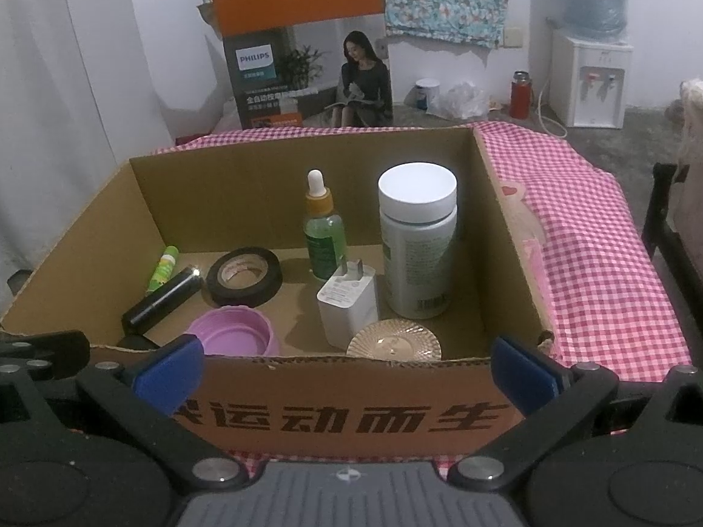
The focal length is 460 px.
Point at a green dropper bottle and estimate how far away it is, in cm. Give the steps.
Location: (323, 229)
Edge pixels: (303, 227), (342, 222)
Apparent span = √((342 − 303)² + (227 − 222)²) = 39 px
Physical span ≈ 3.0 cm
Distance from the camera = focal length × physical span ÷ apparent span = 460 × 3.0 ÷ 39 = 35.4 cm
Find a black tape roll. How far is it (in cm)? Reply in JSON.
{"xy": [244, 277], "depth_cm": 37.4}
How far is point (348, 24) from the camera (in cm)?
104.6
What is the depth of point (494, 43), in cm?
159.2
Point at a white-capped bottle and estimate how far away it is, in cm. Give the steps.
Location: (418, 241)
Edge pixels: (382, 241), (455, 241)
Apparent span = 455 − 382 = 73 px
Physical span ≈ 4.7 cm
Distance from the camera = focal length × physical span ÷ apparent span = 460 × 4.7 ÷ 73 = 29.6 cm
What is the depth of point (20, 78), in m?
0.969
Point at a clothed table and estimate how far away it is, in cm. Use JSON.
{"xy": [595, 253], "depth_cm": 33.9}
